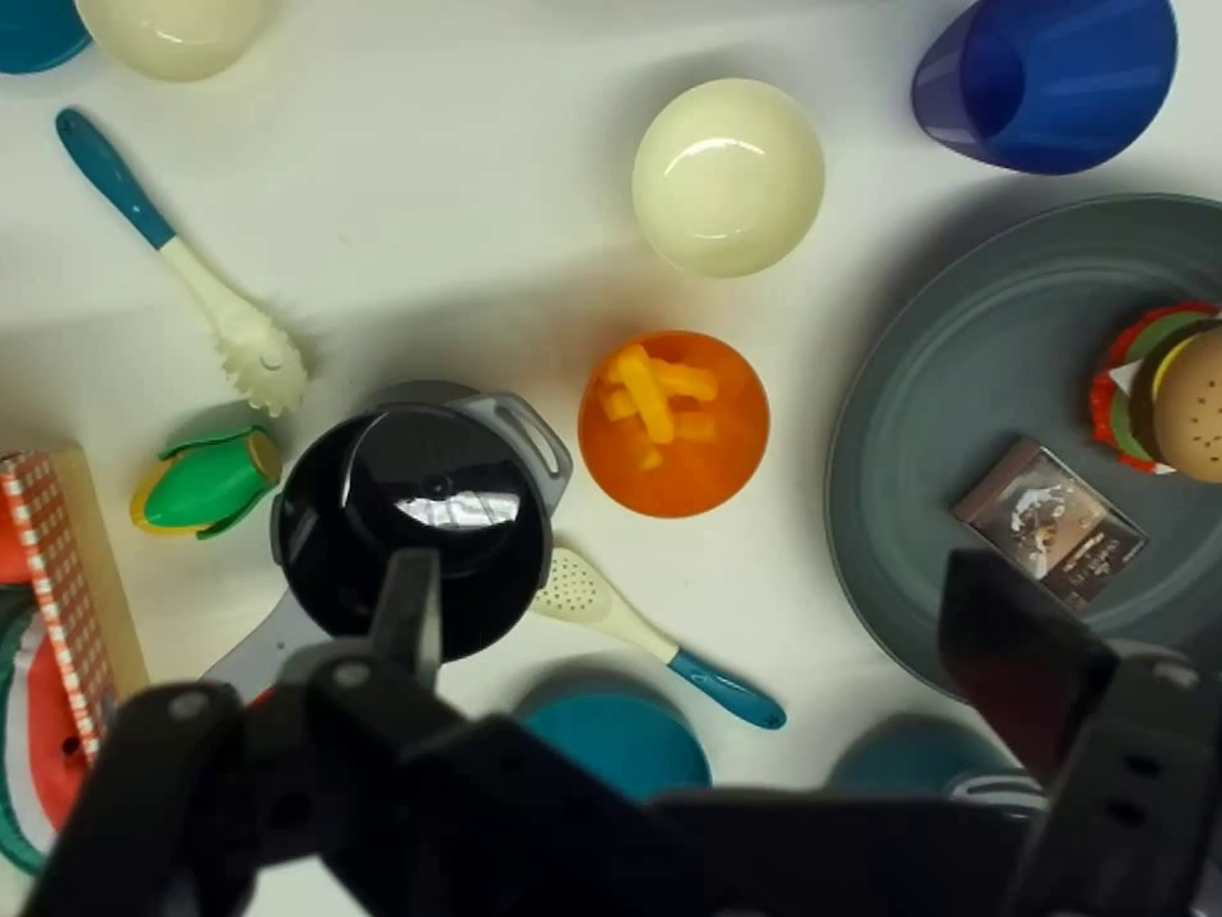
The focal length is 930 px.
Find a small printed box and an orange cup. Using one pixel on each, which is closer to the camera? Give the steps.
Small printed box: at (1055, 524), depth ≈ 44.5 cm
Orange cup: at (705, 485), depth ≈ 38.8 cm
Compare the depths: 38.8 < 44.5
Closer: orange cup
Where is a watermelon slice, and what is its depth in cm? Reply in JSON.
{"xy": [43, 740], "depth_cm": 41.0}
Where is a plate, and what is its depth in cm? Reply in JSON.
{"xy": [908, 420], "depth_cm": 45.0}
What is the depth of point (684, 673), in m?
0.491
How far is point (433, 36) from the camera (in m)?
0.410
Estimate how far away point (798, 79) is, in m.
0.413
